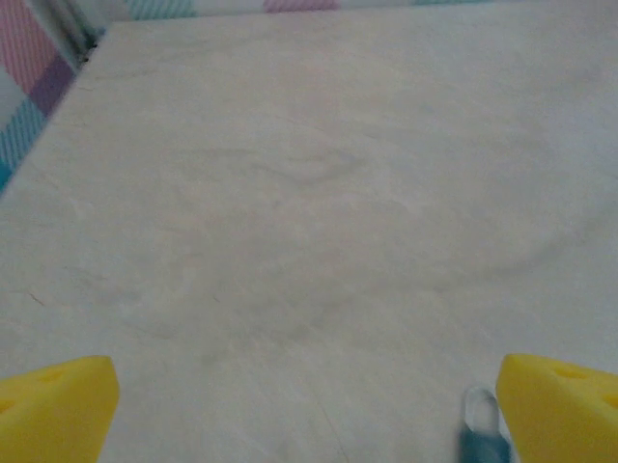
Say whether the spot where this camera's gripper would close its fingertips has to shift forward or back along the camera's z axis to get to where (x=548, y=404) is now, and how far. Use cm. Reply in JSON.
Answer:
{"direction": "back", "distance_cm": 1.7}

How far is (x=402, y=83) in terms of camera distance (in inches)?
14.30

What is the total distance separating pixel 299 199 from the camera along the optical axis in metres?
0.304

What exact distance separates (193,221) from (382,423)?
0.653 feet

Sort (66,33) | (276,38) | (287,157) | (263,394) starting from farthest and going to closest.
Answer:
(66,33), (276,38), (287,157), (263,394)

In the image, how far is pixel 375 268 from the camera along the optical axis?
10.43 inches

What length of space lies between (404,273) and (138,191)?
0.757ft

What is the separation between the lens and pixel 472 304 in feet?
0.802

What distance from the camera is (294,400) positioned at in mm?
226

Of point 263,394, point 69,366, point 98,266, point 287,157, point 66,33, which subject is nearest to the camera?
point 69,366

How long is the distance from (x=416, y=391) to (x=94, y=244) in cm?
26.2

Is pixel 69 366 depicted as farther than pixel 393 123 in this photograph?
No

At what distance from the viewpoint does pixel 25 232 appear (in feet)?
1.037

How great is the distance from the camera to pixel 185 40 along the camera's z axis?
443 mm

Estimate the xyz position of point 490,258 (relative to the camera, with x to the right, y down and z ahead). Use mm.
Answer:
(128, 17, 260)

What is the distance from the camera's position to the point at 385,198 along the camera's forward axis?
29.5cm

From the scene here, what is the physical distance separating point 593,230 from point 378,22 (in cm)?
30.6

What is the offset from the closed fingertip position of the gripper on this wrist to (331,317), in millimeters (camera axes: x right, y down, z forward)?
(18, 21, 157)

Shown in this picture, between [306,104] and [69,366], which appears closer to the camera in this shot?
[69,366]

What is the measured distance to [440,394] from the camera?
0.718 feet

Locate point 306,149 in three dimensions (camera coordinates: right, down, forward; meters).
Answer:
(0.003, -0.073, 0.331)

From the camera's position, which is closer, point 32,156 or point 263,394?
point 263,394

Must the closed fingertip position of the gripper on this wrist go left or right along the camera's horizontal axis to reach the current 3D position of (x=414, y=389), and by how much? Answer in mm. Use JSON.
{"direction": "right", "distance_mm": 65}

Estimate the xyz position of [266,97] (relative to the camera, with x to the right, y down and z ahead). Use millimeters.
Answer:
(-37, -133, 374)

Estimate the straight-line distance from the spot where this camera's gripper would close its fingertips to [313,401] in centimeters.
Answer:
14.7

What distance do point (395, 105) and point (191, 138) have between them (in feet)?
0.629

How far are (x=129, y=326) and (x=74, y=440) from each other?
198 mm
